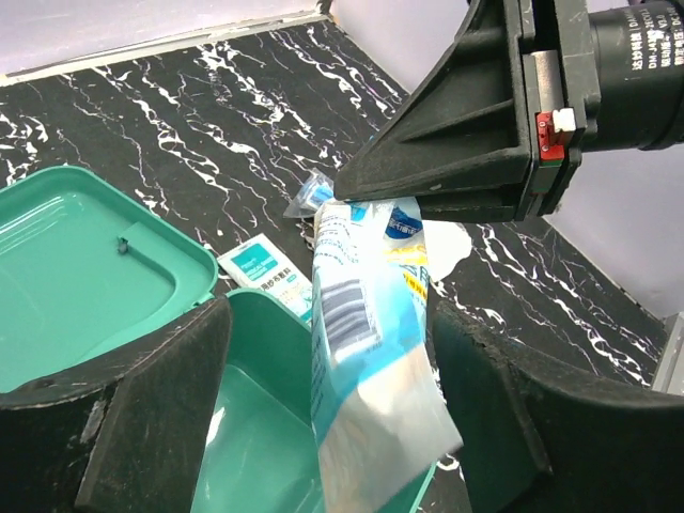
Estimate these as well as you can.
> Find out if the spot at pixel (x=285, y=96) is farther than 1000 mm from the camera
No.
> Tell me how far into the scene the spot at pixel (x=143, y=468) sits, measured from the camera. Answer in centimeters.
8.5 cm.
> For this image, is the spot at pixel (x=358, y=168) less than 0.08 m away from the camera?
No.
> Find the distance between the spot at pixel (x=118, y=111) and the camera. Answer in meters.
0.448 m.
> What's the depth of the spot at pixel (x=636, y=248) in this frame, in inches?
23.2 in.
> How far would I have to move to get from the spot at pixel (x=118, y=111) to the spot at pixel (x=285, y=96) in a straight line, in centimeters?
20.7 cm.
